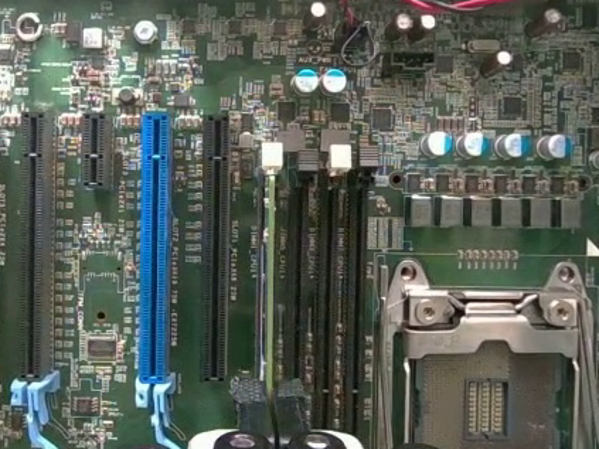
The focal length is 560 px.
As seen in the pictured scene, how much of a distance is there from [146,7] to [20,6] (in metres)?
0.04

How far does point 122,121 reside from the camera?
0.613 ft

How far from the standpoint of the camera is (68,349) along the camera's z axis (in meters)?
0.19

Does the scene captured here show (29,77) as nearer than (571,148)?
Yes

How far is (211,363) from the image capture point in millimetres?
190

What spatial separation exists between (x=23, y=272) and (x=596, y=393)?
0.20 meters

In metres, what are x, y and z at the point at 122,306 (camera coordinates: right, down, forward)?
(-0.062, 0.029, 0.191)

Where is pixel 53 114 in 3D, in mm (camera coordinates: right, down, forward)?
(-86, -38, 184)

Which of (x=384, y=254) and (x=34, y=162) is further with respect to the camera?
(x=384, y=254)

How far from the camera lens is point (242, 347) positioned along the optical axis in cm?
19.6

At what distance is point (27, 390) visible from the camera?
0.578ft

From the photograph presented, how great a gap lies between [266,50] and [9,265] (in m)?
0.12

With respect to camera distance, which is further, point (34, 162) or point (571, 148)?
point (571, 148)

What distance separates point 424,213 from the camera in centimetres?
19.6

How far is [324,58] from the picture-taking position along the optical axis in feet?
0.63

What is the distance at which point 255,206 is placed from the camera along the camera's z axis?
19.3 cm

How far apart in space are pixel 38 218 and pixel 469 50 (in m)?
0.16

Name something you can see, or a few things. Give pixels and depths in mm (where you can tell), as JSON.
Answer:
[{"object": "motherboard", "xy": [99, 27], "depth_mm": 184}, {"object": "ram", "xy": [269, 268]}]
